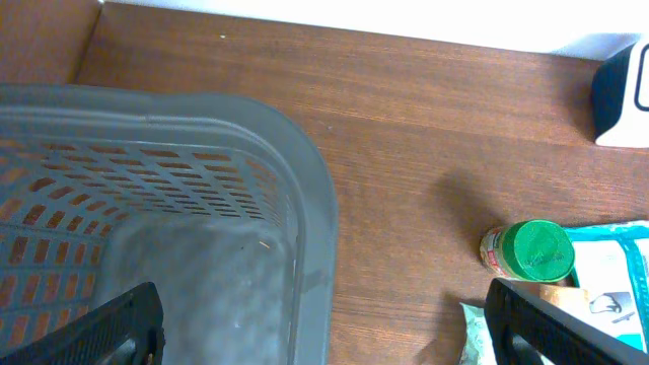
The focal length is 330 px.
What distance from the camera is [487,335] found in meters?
0.384

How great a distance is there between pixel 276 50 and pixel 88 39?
0.299 metres

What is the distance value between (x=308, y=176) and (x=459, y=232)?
345mm

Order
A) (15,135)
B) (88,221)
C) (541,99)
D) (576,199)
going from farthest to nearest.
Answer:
(541,99)
(576,199)
(88,221)
(15,135)

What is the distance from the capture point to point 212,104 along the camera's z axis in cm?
17.3

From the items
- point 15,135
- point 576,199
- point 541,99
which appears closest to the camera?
point 15,135

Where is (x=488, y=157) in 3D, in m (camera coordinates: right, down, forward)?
(0.233, -0.037, 0.469)

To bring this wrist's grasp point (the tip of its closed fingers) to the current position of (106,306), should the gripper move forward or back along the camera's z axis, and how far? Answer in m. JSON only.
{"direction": "back", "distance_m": 0.017}

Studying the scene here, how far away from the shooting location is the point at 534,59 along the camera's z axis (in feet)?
1.664

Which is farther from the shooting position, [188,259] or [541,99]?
[541,99]

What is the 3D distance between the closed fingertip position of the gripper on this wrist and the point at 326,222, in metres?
0.064

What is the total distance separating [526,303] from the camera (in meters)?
0.076

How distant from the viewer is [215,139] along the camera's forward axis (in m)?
0.183

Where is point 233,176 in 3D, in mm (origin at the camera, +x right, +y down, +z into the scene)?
(-70, -5, 251)

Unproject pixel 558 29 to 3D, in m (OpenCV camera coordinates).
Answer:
(0.330, -0.218, 0.462)

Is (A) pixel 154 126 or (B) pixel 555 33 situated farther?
(B) pixel 555 33

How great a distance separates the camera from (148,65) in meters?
0.505

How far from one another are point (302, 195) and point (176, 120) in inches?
3.15

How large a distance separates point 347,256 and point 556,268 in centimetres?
23.4

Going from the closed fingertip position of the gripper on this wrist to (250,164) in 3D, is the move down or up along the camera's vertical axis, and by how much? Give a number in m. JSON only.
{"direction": "up", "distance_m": 0.046}

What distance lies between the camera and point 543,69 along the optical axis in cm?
50.3

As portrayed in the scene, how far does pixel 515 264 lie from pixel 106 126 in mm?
390

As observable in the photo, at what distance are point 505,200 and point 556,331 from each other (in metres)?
0.438

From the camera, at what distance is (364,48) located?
0.512 metres

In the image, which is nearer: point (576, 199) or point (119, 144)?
point (119, 144)

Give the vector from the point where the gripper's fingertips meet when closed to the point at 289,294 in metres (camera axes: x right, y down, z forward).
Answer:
(-0.042, 0.100, 0.299)

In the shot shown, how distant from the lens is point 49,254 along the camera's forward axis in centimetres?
32.4
